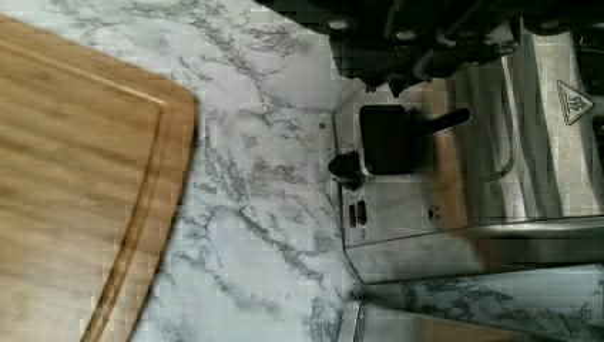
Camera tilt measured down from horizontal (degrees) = 69
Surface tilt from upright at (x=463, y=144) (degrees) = 30
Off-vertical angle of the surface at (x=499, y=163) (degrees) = 52
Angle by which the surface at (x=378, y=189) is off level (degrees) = 90
